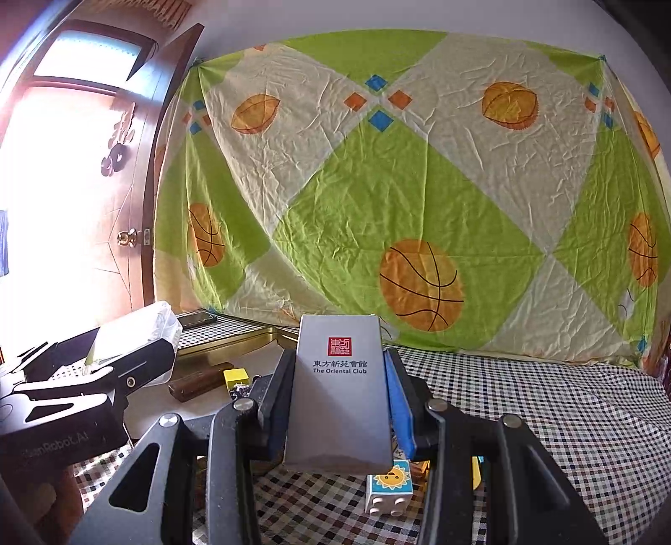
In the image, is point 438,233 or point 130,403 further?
point 438,233

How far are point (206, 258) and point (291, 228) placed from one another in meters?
0.250

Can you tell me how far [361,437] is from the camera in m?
0.087

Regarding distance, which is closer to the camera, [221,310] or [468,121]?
[468,121]

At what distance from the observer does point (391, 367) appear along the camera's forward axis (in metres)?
0.104

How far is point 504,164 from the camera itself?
350mm

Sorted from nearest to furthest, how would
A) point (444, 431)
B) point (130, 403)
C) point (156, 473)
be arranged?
point (156, 473), point (444, 431), point (130, 403)

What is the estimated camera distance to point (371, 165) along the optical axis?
0.427 metres

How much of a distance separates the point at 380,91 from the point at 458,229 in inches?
12.46

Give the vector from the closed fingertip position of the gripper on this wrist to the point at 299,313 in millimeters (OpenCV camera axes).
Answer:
(-84, 17, 417)

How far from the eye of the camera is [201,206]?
566 millimetres

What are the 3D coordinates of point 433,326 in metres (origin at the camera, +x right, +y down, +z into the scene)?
(0.170, 0.068, 0.435)

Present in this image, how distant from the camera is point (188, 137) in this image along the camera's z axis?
0.560 m

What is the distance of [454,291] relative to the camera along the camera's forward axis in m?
0.413

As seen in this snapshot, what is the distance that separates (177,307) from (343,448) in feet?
2.535

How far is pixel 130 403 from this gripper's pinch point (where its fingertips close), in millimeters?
275

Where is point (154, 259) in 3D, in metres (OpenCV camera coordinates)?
(-0.540, -0.085, 0.616)

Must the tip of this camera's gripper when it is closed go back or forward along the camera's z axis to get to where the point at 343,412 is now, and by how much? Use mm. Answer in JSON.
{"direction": "back", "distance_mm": 35}

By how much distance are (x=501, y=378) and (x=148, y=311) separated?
18.17 inches

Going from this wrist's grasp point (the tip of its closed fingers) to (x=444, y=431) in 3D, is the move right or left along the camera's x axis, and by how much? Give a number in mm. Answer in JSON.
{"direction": "right", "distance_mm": 30}

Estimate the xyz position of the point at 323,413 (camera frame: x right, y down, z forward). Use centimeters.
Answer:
(-0.6, 5.0, 9.4)

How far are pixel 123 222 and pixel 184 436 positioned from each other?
999 millimetres

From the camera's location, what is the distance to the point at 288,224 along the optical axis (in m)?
0.499

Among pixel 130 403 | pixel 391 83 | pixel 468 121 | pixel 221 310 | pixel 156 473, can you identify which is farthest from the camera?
pixel 221 310

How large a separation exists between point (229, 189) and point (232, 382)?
1.545ft

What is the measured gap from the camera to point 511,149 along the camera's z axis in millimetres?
339

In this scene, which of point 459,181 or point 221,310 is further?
point 221,310
